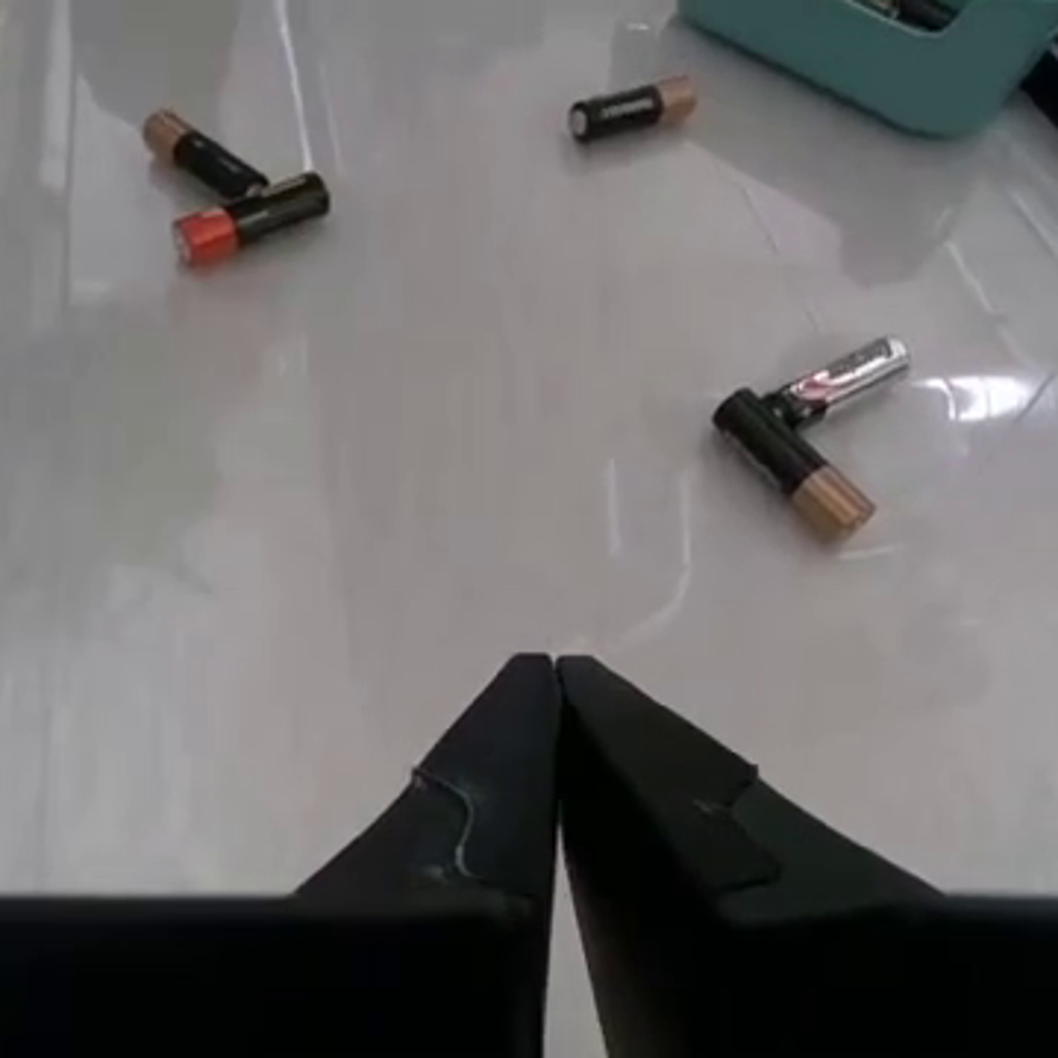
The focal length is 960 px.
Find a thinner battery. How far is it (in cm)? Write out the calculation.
Position in the image: (230, 224)
Edge pixels: (177, 248), (326, 192)
Apparent size = sqrt((326 - 177)^2 + (248 - 192)^2) = 159 px
Real size: about 5.1 cm
Distance from the camera = focal length * real size / apparent size = 960 * 5.1 / 159 = 30.8 cm
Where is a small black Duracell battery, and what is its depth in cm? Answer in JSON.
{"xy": [656, 104], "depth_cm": 34.6}
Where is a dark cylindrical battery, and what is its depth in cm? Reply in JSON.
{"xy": [186, 148], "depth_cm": 30.5}
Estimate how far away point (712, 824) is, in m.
0.067
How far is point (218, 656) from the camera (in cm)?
21.9
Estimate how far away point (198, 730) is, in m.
0.208
